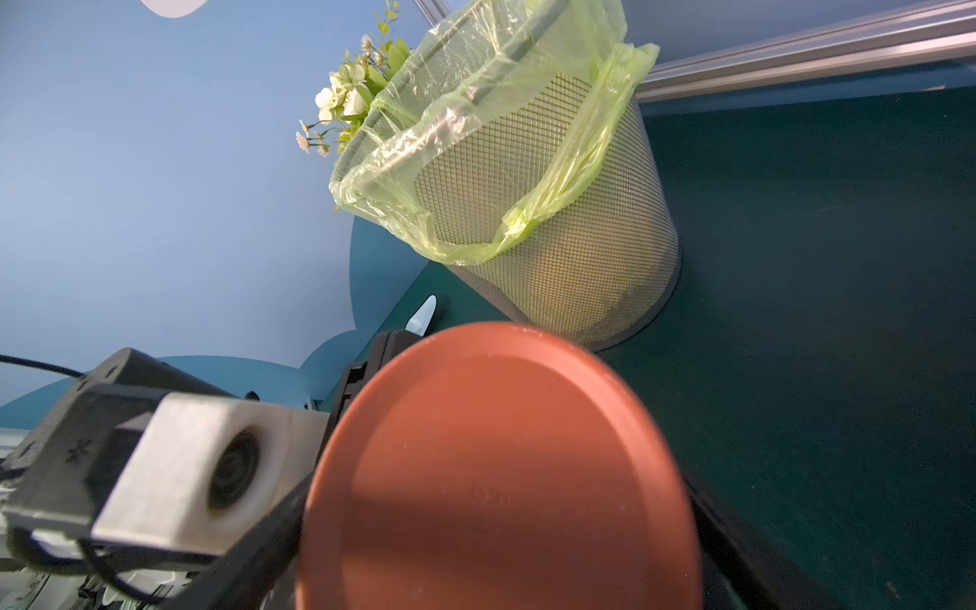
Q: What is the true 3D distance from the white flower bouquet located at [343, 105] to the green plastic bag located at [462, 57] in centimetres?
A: ~21.3 centimeters
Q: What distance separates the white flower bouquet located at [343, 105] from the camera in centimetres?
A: ~49.3 centimeters
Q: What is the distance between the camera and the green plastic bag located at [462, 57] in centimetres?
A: ~38.0 centimeters
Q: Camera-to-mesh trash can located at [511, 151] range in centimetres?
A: ~20.7 centimeters
